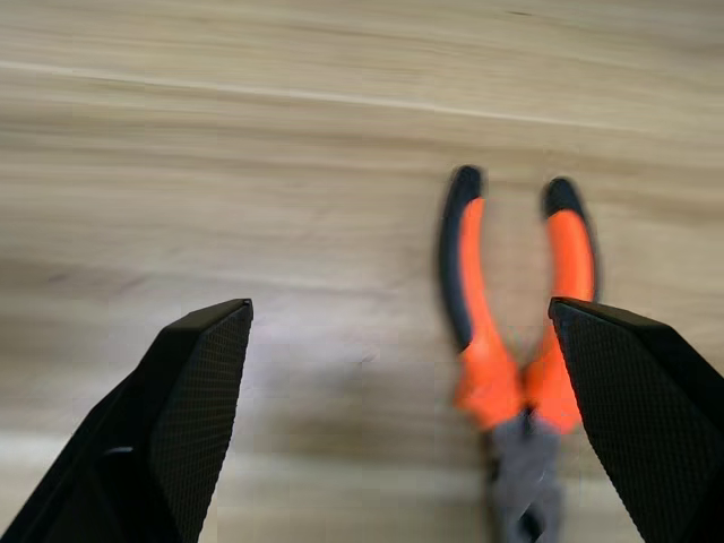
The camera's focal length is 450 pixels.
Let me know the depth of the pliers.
16.4cm
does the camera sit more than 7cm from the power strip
can't see any power strip
